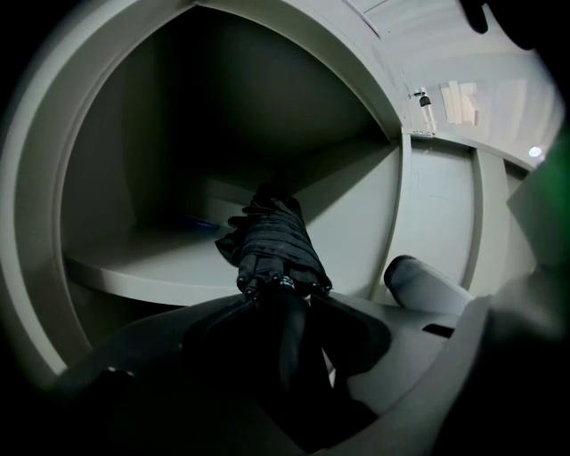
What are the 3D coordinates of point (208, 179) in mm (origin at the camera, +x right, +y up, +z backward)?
(-222, 141, -349)

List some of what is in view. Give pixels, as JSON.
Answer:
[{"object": "folded black umbrella", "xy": [274, 242]}, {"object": "shelf", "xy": [147, 261]}]

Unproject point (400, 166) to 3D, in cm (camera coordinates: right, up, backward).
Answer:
(13.8, 7.4, -12.3)

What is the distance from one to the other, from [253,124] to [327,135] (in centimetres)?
14.3

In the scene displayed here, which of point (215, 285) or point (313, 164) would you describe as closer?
point (215, 285)

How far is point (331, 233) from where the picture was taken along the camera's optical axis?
0.202 metres

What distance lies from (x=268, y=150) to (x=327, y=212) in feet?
0.765

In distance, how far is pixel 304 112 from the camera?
0.555 ft

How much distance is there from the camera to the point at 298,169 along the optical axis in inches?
12.81

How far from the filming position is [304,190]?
290 millimetres

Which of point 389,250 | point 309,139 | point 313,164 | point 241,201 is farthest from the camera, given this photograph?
point 241,201

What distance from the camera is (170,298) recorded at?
0.073 metres

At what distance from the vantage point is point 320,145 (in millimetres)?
250

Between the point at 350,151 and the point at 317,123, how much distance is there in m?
0.073

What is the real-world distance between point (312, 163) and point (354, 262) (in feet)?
0.754

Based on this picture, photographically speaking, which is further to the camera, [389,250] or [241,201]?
[241,201]

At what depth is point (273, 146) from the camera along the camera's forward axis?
29.7 cm

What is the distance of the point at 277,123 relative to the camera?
209 mm
